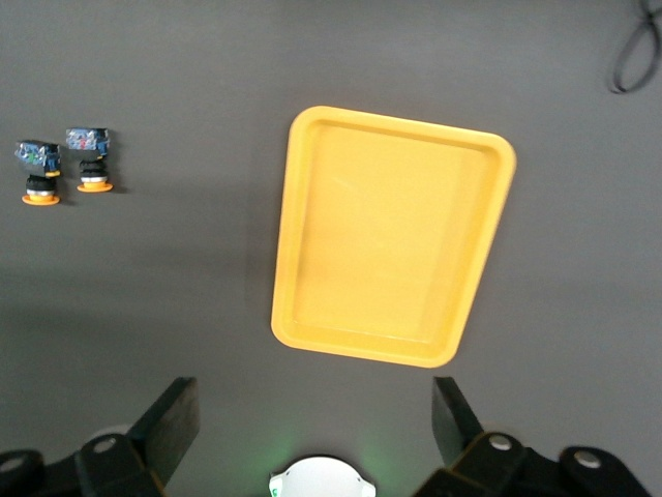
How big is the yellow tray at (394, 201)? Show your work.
Real size ≈ 26.6 cm
Edge pixels: (281, 222), (486, 256)
Apparent size = sqrt((486 - 281)^2 + (256 - 222)^2) = 208 px
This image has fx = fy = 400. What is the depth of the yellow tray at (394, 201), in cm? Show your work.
Depth = focal length * real size / apparent size = 400 * 26.6 / 208 = 51.2 cm
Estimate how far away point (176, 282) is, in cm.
58.0
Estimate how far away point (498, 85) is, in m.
0.461
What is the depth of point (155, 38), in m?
0.460
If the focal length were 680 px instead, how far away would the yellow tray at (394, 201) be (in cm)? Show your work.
Depth = focal length * real size / apparent size = 680 * 26.6 / 208 = 87.0 cm
